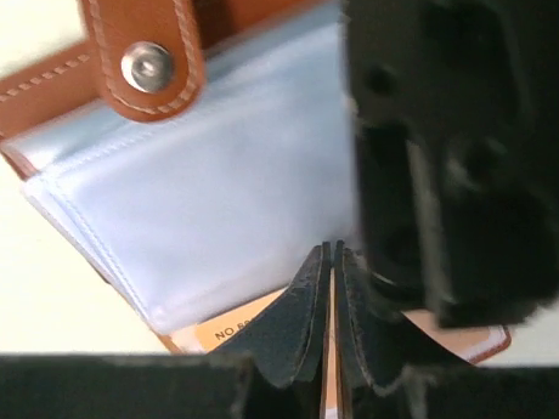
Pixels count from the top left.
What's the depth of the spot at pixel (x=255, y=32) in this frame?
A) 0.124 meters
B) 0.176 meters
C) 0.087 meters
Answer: A
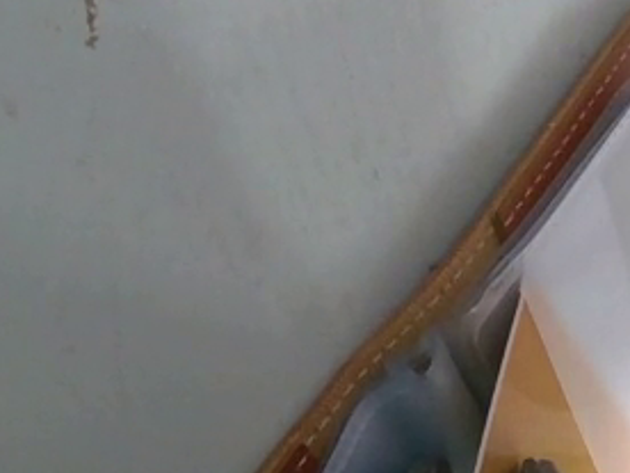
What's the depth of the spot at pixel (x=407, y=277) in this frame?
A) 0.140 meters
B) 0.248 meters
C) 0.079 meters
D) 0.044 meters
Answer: A
